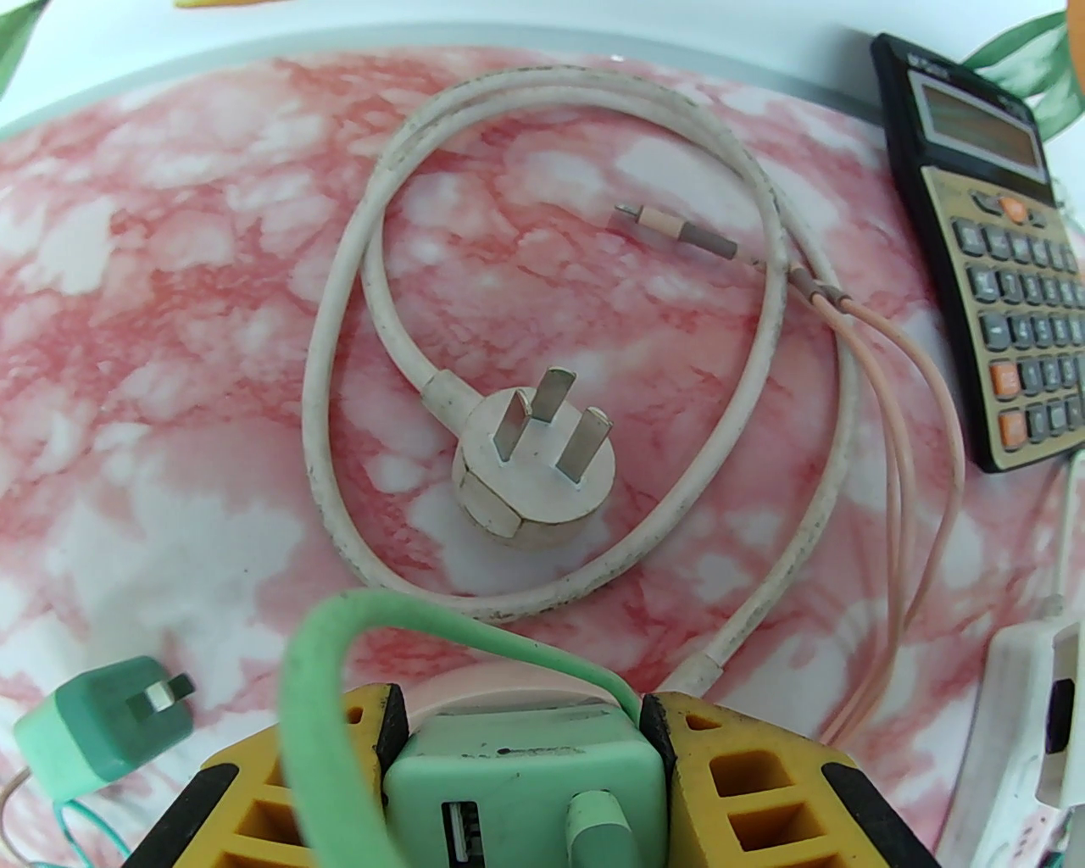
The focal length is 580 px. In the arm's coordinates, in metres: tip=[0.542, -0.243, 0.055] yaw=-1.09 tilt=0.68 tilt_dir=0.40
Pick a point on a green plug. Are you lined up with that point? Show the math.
Green plug: pixel (119, 715)
Where the gripper would land if it went straight down: (496, 700)
Offset right in the picture ≈ -0.090 m
Offset up in the picture ≈ -0.019 m
Picture right, in the arm's axes = (cos(yaw), sin(yaw)) = (cos(-1.09), sin(-1.09)) = (0.462, -0.887)
Picture up, in the arm's axes = (-sin(yaw), cos(yaw)) = (0.887, 0.462)
Move = offset right * picture right + offset up * picture up = -0.090 * (0.462, -0.887) + (-0.019) * (0.887, 0.462) = (-0.058, 0.071) m
Goal = tip + move = (0.542, -0.243) + (-0.058, 0.071) = (0.484, -0.172) m
Length of the move = sqrt((-0.058)^2 + 0.071^2) = 0.092 m
Lined up (within 0.02 m)? 0.092 >= 0.02, so no
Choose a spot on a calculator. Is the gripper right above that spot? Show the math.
Calculator: pixel (962, 140)
Where the gripper would land if it went straight down: (496, 700)
Offset right in the picture ≈ 0.198 m
Offset up in the picture ≈ 0.182 m
Picture right, in the arm's axes = (cos(yaw), sin(yaw)) = (cos(-1.09), sin(-1.09)) = (0.462, -0.887)
Picture up, in the arm's axes = (-sin(yaw), cos(yaw)) = (0.887, 0.462)
Move = offset right * picture right + offset up * picture up = 0.198 * (0.462, -0.887) + 0.182 * (0.887, 0.462) = (0.253, -0.092) m
Goal = tip + move = (0.542, -0.243) + (0.253, -0.092) = (0.795, -0.335) m
Length of the move = sqrt(0.253^2 + (-0.092)^2) = 0.269 m
Lined up (within 0.02 m)? 0.269 >= 0.02, so no
